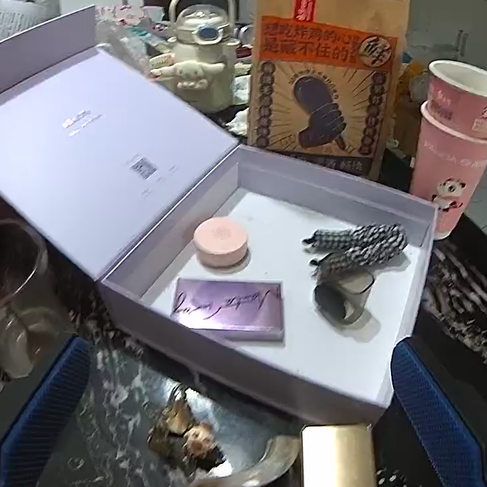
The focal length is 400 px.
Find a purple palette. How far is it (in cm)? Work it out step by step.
Position in the image: (231, 309)
Edge pixels: (171, 308), (283, 313)
Size in pixels = sqrt((283 - 171)^2 + (313 - 308)^2) = 112 px
Actual size: about 9.1 cm
Distance = focal length * actual size / size in pixels = 400 * 9.1 / 112 = 32.5 cm
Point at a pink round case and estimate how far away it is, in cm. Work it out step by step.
Position in the image: (221, 244)
Edge pixels: (194, 245), (248, 241)
Size in pixels = sqrt((248 - 194)^2 + (245 - 241)^2) = 54 px
Actual size: about 4.9 cm
Distance = focal length * actual size / size in pixels = 400 * 4.9 / 54 = 36.3 cm
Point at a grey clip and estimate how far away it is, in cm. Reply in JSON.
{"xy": [344, 300], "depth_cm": 30.9}
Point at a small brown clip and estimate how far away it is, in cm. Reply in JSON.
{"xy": [183, 428], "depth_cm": 24.4}
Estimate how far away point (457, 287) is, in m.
0.356
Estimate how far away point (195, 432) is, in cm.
23.0
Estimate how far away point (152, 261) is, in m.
0.346
